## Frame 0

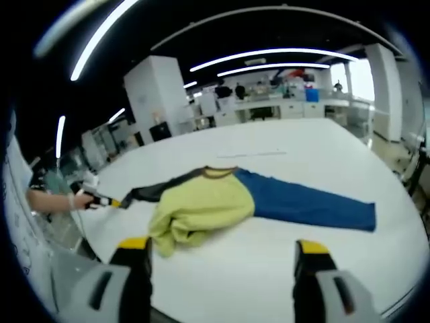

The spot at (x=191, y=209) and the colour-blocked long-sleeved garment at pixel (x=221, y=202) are 89 millimeters apart.
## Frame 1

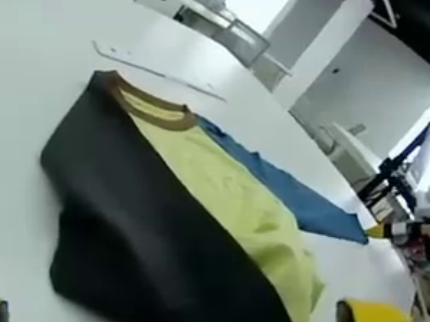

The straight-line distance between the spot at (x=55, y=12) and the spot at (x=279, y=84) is 4087 millimeters.
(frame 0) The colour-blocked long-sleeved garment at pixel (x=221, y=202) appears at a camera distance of 356 millimeters.
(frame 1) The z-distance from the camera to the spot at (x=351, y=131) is 3220 millimeters.
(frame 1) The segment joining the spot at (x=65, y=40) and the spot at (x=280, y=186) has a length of 388 millimeters.
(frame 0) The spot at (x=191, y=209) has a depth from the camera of 293 millimeters.
